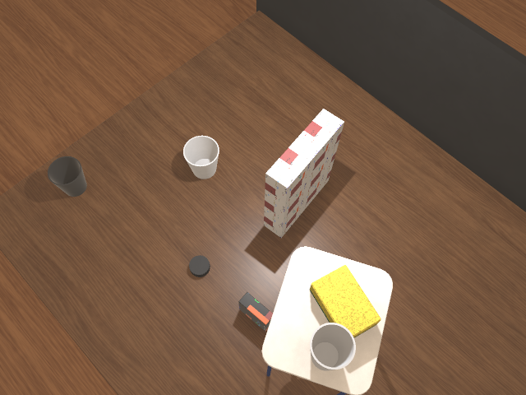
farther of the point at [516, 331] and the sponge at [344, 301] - The point at [516, 331]
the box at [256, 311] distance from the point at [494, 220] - 64.4 centimeters
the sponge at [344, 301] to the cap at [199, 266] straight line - 44.1 centimeters
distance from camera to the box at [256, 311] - 108.8 centimeters
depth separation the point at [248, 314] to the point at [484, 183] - 18.3 centimeters
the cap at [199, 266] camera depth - 118.4 centimeters
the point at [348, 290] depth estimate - 85.6 centimeters
